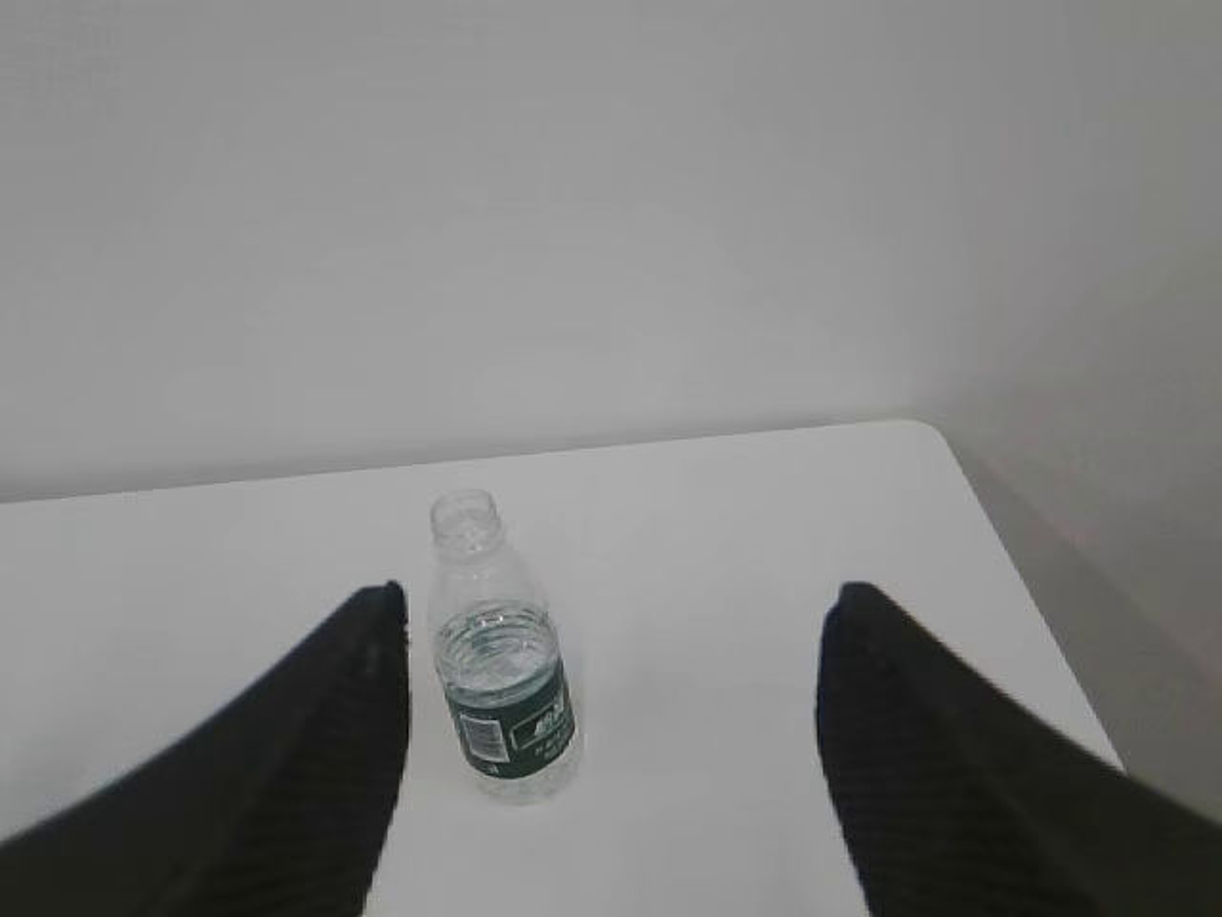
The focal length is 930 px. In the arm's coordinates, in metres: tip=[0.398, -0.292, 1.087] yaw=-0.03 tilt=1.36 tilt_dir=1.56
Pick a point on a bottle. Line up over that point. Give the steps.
Bottle: at (501, 660)
Spot straight below the gripper: below the image
Gap right in the image ≈ -0.067 m
Gap up in the image ≈ 0.199 m
Image right, in the arm's axes = (cos(yaw), sin(yaw)) = (cos(-0.03), sin(-0.03)) = (1.000, -0.030)
Image up, in the arm's axes = (-sin(yaw), cos(yaw)) = (0.030, 1.000)
Move = gap right × image right + gap up × image up = -0.067 × (1.000, -0.030) + 0.199 × (0.030, 1.000) = (-0.061, 0.201) m
Target = tip + move = (0.398, -0.292) + (-0.061, 0.201) = (0.337, -0.091) m
Length of the move = √((-0.061)² + 0.201²) = 0.210 m
Lined up before moving (within 0.02 m)? 0.210 ≥ 0.02, so no
